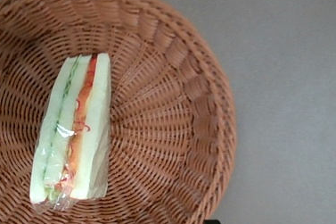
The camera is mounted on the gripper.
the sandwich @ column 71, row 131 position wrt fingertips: Left by 50 mm; up by 15 mm; forward by 134 mm
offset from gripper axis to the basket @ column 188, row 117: Right by 58 mm; up by 13 mm
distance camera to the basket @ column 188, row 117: 369 mm
